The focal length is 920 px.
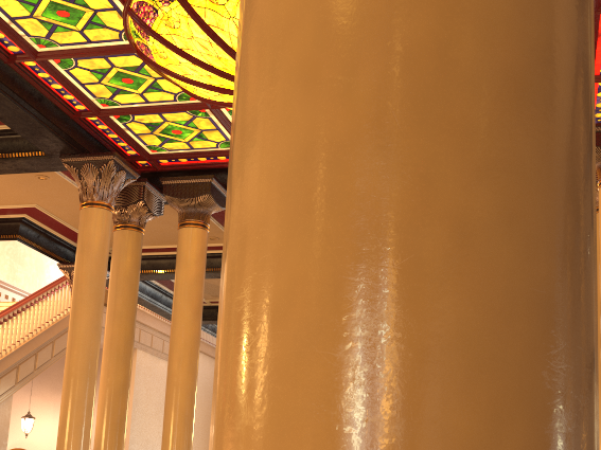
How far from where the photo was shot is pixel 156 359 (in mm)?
22606

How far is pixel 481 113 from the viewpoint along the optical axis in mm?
745

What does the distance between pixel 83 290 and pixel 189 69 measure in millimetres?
3154

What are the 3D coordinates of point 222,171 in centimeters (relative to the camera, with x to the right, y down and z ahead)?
(-95, -64, 1142)

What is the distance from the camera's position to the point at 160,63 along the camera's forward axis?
8.35 metres

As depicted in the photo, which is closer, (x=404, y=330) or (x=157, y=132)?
(x=404, y=330)

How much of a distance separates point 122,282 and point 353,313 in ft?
34.4

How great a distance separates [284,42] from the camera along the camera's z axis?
2.68 feet

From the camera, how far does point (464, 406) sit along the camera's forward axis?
67 centimetres

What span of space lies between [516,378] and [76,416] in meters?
9.54

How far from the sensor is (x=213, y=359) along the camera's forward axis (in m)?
26.4

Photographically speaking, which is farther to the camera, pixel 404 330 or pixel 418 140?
pixel 418 140

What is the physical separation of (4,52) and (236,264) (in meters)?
8.63

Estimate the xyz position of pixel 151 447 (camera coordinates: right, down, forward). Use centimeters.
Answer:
(-353, 539, 2206)

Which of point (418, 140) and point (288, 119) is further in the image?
point (288, 119)

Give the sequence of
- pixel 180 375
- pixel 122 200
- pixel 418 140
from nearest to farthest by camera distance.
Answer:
pixel 418 140, pixel 180 375, pixel 122 200

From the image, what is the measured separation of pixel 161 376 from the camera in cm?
2285

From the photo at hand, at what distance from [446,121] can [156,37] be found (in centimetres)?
738

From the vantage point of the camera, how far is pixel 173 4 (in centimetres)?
746

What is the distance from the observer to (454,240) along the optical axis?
708 mm

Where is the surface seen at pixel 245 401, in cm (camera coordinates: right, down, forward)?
(-4, 14, 74)

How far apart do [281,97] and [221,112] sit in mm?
9186

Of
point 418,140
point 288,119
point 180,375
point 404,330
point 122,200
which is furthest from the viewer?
point 122,200
